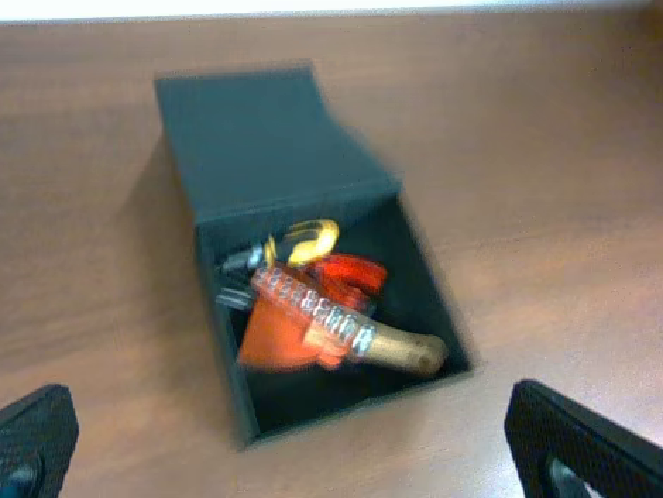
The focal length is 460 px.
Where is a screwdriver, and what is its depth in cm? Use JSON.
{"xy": [308, 241], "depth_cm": 44.1}
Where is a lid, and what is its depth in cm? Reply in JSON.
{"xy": [267, 154], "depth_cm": 48.3}
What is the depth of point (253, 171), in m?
0.451
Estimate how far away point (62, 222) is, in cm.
44.8
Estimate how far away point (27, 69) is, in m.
0.519
